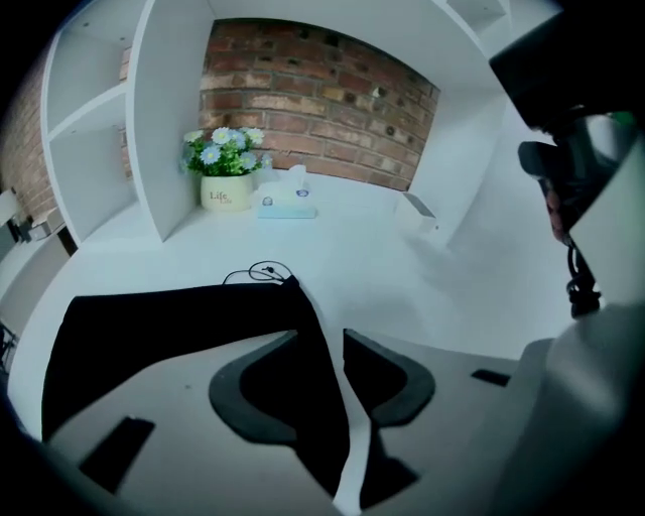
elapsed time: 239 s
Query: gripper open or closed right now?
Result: The gripper is open a bit, with a gap between the fingers.
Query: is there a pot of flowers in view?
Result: Yes, there is.
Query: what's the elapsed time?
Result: The elapsed time is 239 s.
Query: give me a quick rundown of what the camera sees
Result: A wrist or gripper camera looks at a white desk with a black item laid over the near side, a flower pot and a tissue pack at the back, white shelving, and brick behind.
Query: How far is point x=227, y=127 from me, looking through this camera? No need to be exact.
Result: 31 cm
